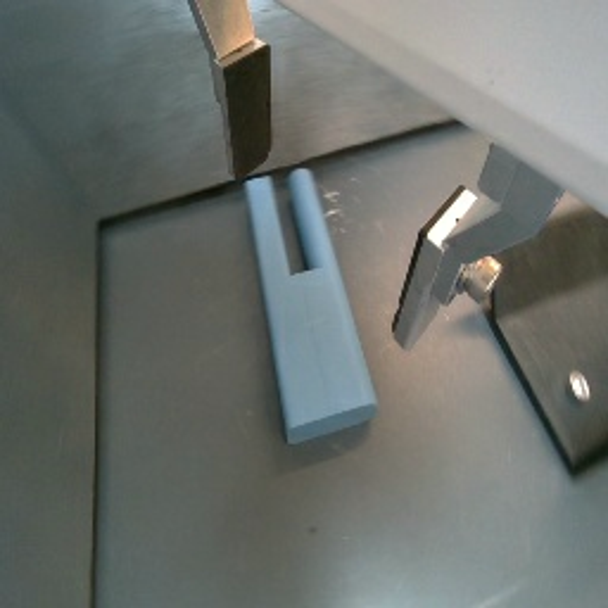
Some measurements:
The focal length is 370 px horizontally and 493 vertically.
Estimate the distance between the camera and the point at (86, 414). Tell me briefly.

Estimated at 0.212 m.

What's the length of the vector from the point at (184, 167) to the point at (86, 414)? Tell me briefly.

roughly 0.152 m

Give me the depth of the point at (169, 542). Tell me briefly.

Maybe 0.192 m.

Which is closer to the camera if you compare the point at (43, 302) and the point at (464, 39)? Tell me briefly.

The point at (464, 39), by the look of it.

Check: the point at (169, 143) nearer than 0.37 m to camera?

yes

